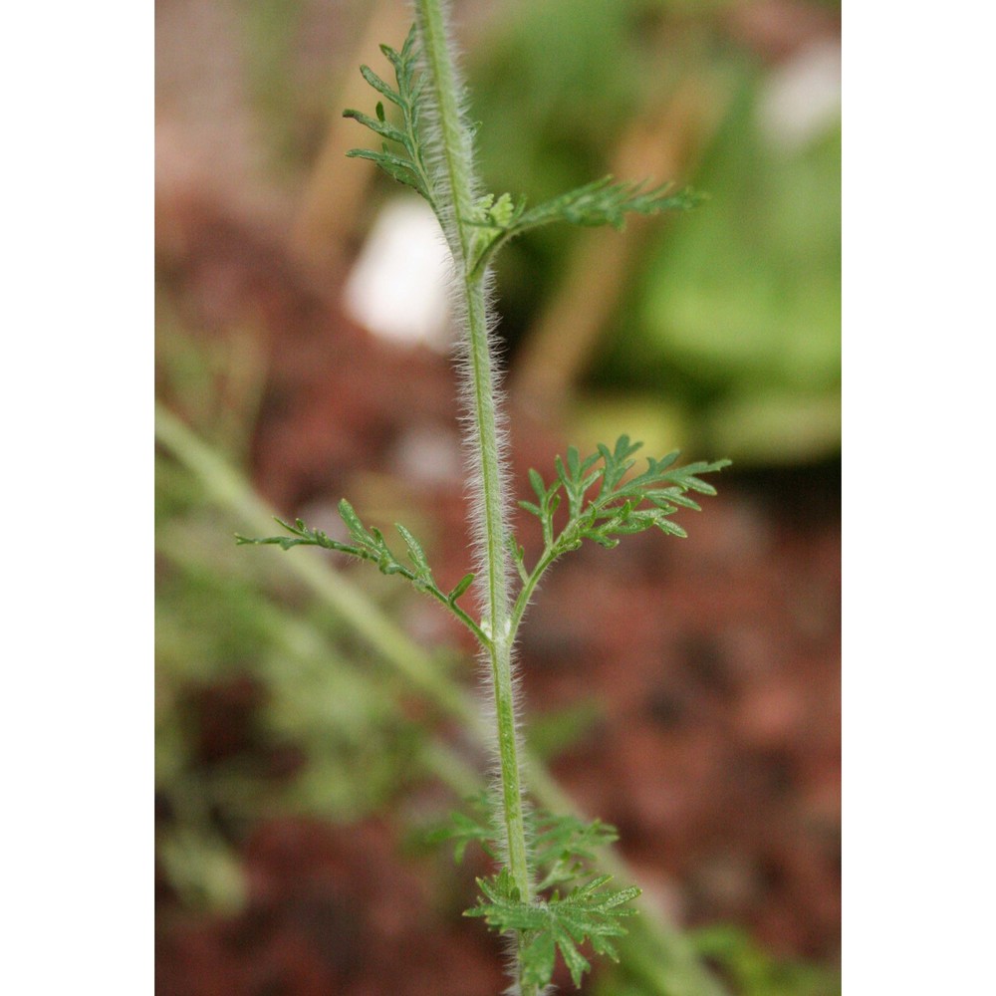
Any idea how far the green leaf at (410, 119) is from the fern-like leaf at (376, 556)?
5.8 centimetres
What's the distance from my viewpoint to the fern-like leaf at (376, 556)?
22.3 centimetres
